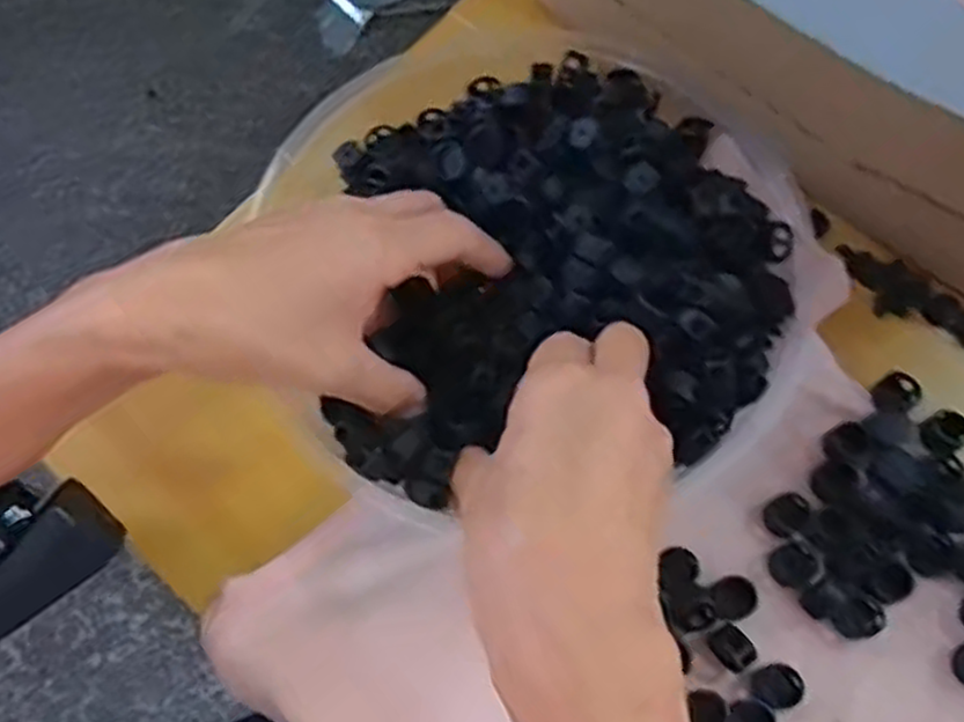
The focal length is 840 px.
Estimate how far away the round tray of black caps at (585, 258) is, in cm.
35.5
